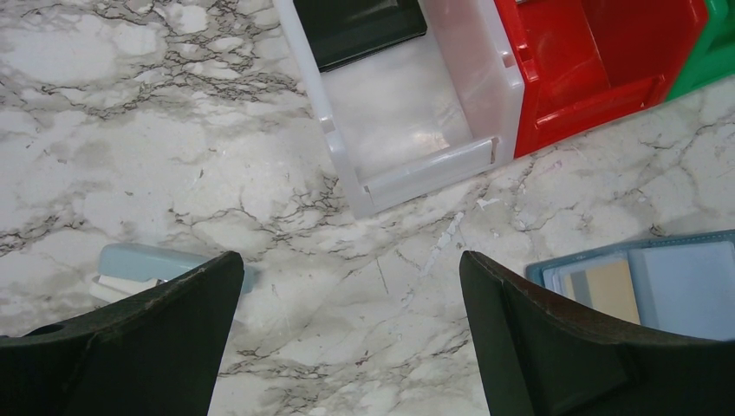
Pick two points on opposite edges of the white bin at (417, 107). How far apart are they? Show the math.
True size ≈ 11.9 cm
Opposite edges: (314, 110), (507, 38)
Apparent size = √((507 − 314)² + (110 − 38)²) = 206 px
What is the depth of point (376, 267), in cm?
29.1
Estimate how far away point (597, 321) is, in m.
0.079
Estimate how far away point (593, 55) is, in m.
0.299
